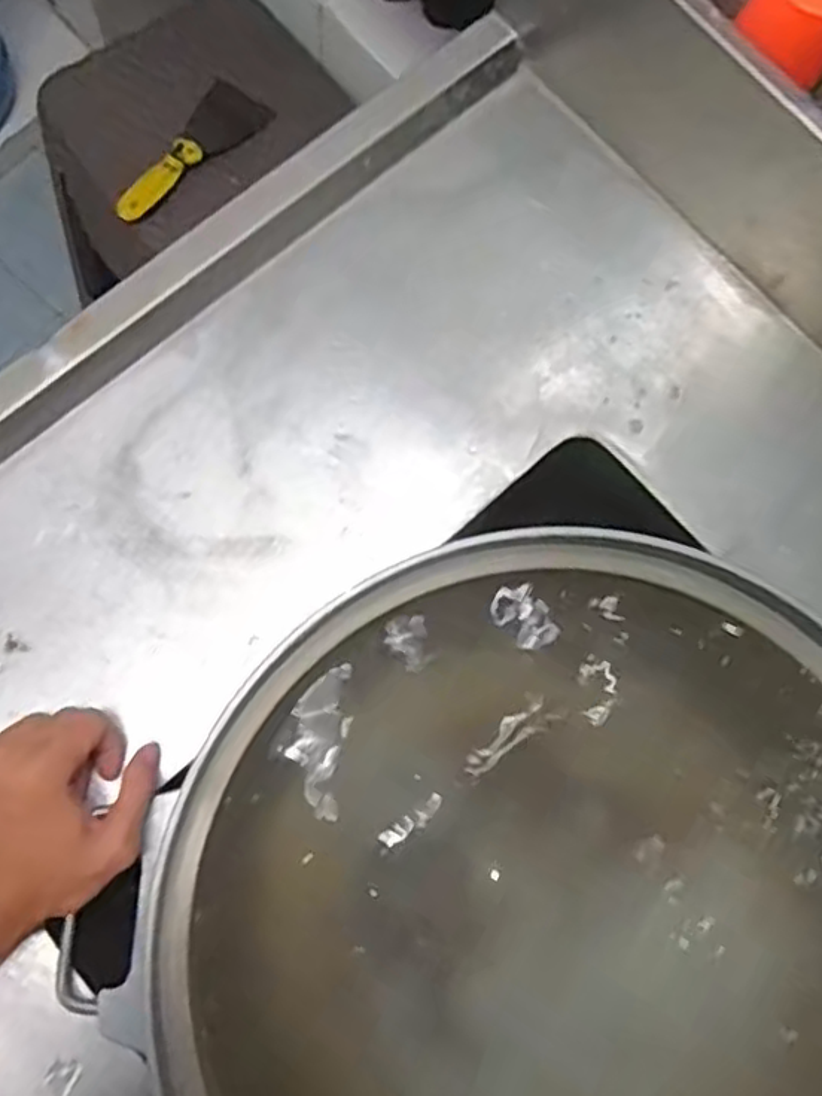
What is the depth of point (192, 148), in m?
0.882
